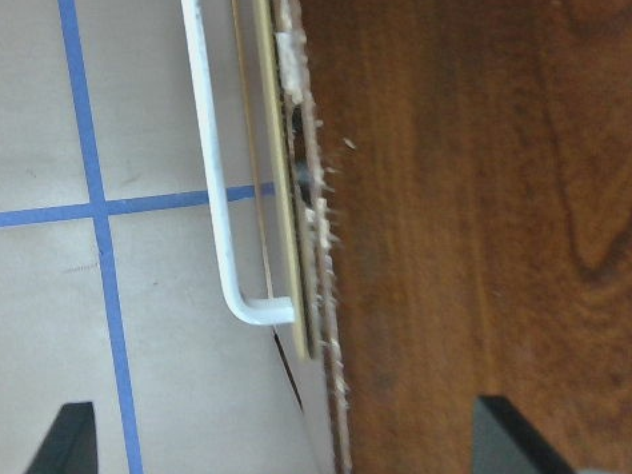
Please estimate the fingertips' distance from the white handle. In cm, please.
11.6

